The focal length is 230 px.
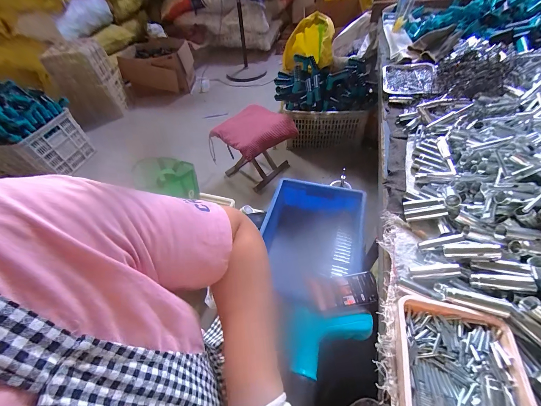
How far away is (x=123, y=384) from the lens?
6.37 inches

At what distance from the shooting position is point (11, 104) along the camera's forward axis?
4.341 feet

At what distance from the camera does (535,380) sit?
0.281 meters

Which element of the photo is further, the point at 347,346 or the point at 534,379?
the point at 347,346

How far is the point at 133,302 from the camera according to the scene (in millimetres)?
178

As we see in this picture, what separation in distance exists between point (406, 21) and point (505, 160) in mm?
1128

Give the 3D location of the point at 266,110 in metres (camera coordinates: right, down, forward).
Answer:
(-0.023, -0.519, 1.299)

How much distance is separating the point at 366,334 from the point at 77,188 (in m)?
0.364

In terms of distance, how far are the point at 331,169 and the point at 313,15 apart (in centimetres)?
96.0

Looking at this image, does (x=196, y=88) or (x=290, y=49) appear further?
(x=196, y=88)

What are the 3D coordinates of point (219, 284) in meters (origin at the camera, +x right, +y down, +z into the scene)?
(-0.065, 0.105, 0.296)

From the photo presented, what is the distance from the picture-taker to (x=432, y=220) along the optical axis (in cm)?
45.1

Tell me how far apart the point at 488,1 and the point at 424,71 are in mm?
589

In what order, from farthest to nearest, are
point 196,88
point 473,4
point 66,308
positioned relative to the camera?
point 196,88 → point 473,4 → point 66,308

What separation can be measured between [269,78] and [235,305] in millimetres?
2475

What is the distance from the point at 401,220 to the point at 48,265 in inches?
20.49

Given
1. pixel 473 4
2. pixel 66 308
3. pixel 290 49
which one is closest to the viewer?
pixel 66 308

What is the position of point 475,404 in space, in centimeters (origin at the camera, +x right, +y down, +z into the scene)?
(24.8, 24.5, 27.9)

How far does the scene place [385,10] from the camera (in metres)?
1.364

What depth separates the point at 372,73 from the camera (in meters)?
1.416

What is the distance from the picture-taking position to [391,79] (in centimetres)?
88.9

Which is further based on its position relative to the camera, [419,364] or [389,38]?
[389,38]

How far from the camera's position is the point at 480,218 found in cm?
40.5
